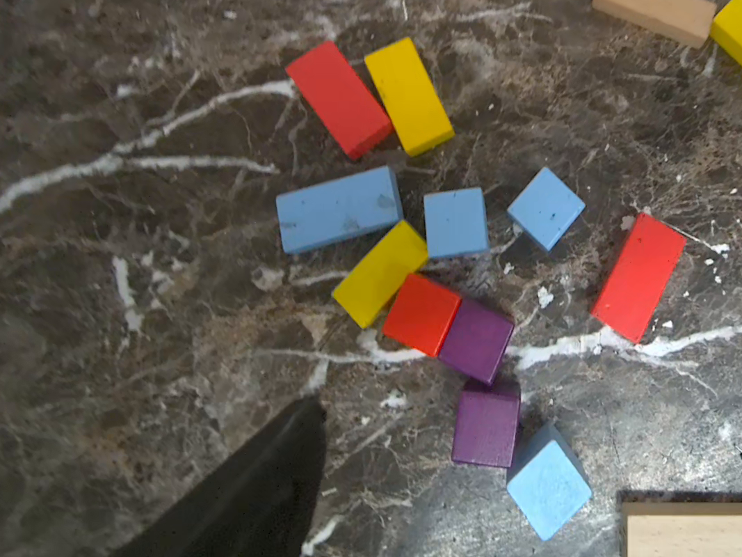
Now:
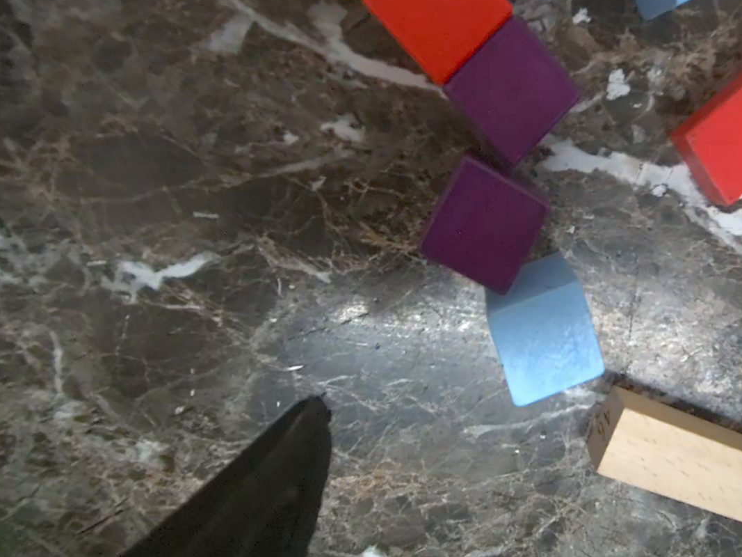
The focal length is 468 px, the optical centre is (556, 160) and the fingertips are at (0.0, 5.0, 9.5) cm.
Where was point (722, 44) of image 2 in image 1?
[598, 242]
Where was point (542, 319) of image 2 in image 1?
[539, 474]
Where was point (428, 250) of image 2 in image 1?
[460, 460]
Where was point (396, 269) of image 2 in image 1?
[450, 478]
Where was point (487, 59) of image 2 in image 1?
[456, 330]
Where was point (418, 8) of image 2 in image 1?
[410, 321]
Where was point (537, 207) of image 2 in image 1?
[512, 403]
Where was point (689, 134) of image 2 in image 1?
[594, 311]
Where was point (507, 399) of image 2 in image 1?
[542, 541]
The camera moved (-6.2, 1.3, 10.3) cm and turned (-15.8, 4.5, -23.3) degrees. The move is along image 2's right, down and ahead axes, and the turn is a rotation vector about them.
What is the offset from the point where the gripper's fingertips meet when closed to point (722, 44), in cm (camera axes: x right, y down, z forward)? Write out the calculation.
In image 1: (598, 242)
Lens distortion: small
With the camera's turn undone = (598, 242) rotated by (15.8, -4.5, 23.3) degrees = (552, 118)
Disparity in x = 552 - 722 = -170 px
Pixels from centre = 552 - 556 = -4 px
Depth = (focal length · move right - pixels from centre · move ahead) / disparity = (468 · (-6.2) - (-4) · 10.3) / (-170) = (-2901.6 - (-41.2)) / (-170) = -2860.4 / (-170) = 16.8 cm
Right of the camera ≈ 6.0 cm
Down from the camera ≈ -3.9 cm
From the fingertips = (right, down, depth) - fingertips = (6.0, -3.9, 16.8) - (0.0, 5.0, 9.5) = (6.0, -8.9, 7.3) cm
Would the fingertips close on that exact spot? no
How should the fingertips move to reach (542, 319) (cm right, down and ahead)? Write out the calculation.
In image 1: (539, 474)
Lens distortion: small, but non-square pixels can throw off triangulation
Depth by eye ≈ 13.8 cm
Right of the camera ≈ -0.4 cm
Down from the camera ≈ 4.4 cm
From the fingertips = (right, down, depth) - fingertips = (-0.4, 4.4, 13.8) - (0.0, 5.0, 9.5) = (-0.4, -0.6, 4.3) cm
Would the fingertips close on that exact spot? no
